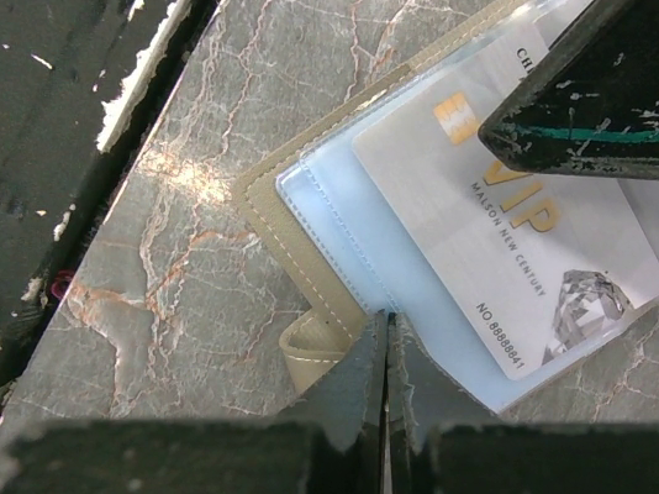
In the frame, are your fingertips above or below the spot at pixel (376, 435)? above
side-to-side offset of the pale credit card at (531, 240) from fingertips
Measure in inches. right 1.6 in
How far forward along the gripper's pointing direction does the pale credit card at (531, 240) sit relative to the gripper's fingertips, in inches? 0.6 in
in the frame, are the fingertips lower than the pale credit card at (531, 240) yes
